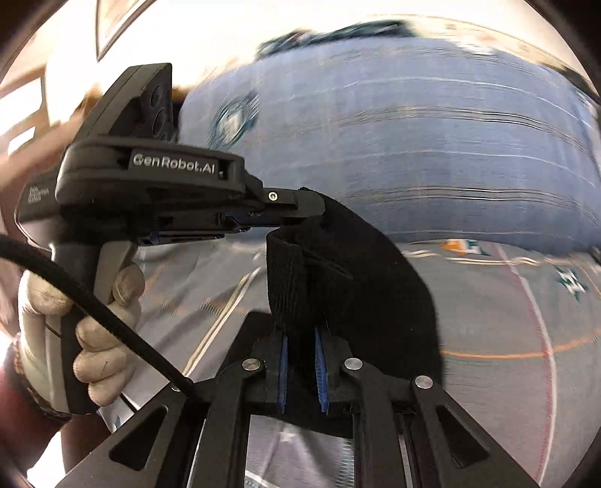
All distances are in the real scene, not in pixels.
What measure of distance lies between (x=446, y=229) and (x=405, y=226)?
0.09 meters

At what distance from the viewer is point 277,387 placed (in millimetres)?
70

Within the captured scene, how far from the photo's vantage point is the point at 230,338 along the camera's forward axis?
11.55 inches

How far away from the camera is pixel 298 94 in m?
0.39

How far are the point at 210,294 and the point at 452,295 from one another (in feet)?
1.27

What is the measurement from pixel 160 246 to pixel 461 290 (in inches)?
20.76

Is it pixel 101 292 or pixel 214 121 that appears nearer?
pixel 101 292

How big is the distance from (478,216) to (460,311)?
0.752ft

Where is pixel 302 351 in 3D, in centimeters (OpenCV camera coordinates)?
(0.3, 4.7, 10.8)

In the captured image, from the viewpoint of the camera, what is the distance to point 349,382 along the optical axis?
0.07m

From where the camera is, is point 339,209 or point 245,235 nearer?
point 339,209

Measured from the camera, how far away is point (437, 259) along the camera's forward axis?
0.34 metres

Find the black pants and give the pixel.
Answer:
(361, 270)

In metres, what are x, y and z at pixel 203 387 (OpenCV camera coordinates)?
(-0.033, 0.045, 0.067)

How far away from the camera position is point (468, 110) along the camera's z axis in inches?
10.84

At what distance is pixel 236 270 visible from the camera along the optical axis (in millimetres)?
439

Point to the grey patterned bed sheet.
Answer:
(507, 338)

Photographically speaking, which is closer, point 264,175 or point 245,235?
point 264,175

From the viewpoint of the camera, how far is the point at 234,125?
1.529 feet
